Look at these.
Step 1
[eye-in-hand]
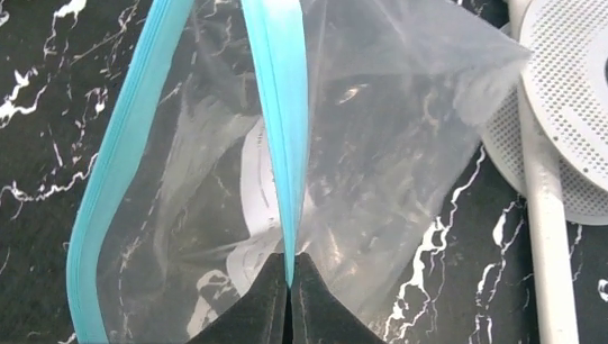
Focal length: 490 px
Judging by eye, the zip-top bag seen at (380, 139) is 39 cm from the camera.
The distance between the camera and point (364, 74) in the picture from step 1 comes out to 40 cm.
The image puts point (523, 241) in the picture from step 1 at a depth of 39 cm.
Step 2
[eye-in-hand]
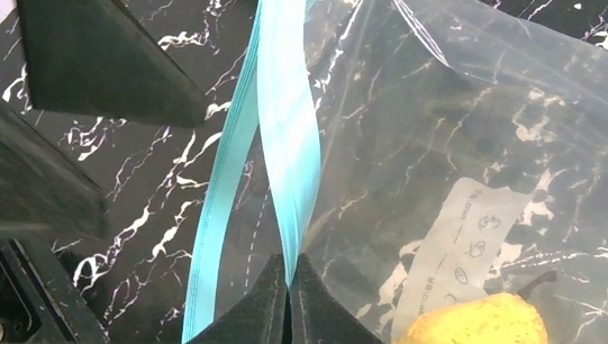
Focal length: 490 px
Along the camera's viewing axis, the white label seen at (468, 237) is 31 cm out.
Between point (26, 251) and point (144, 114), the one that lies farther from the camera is point (26, 251).
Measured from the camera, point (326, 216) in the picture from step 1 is 35 cm away.
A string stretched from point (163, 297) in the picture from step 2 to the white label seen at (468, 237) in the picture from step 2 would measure 23 cm.
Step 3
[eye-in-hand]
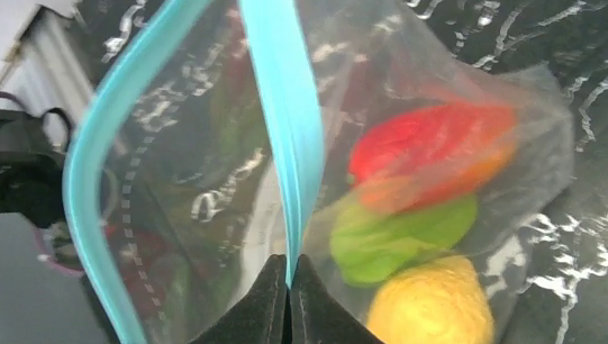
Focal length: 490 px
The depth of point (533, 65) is 33 cm.
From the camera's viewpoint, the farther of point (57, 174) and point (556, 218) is point (57, 174).
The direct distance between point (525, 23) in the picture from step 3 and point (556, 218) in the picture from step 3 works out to 14 cm.
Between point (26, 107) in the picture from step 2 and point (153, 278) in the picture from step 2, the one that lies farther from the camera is point (26, 107) in the picture from step 2.
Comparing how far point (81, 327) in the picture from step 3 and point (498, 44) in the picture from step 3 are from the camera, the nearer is point (498, 44) in the picture from step 3.
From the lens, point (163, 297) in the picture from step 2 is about 37 cm away.
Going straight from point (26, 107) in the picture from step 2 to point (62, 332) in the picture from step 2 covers 26 cm.
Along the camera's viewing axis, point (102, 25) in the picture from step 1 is 37 cm out.
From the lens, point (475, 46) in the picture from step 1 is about 42 cm away.
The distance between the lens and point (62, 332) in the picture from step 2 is 39 cm.
